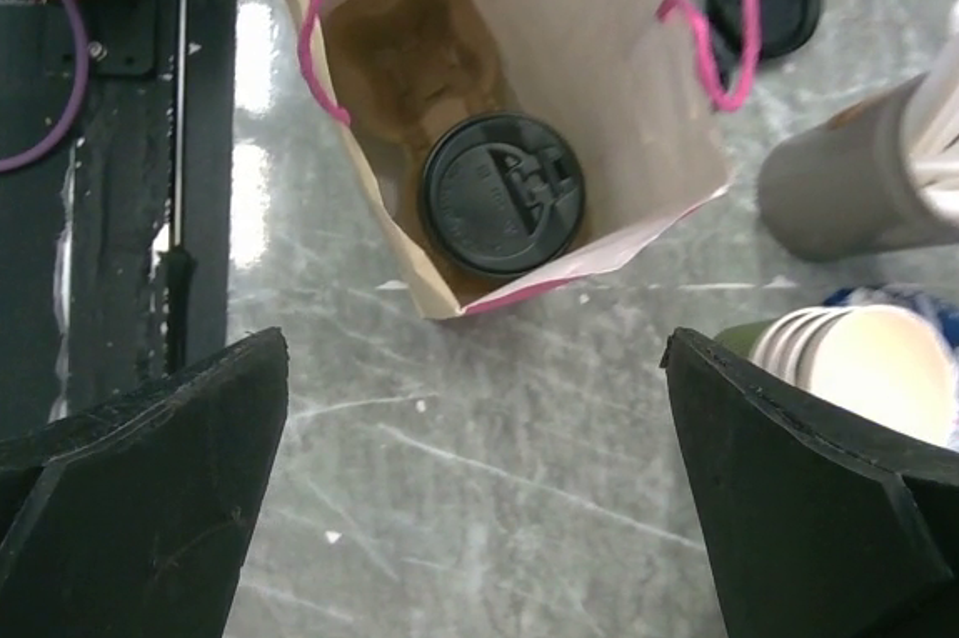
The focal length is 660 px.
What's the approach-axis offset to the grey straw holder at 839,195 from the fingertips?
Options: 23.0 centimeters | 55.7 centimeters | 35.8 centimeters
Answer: 23.0 centimeters
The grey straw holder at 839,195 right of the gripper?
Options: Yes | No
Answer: Yes
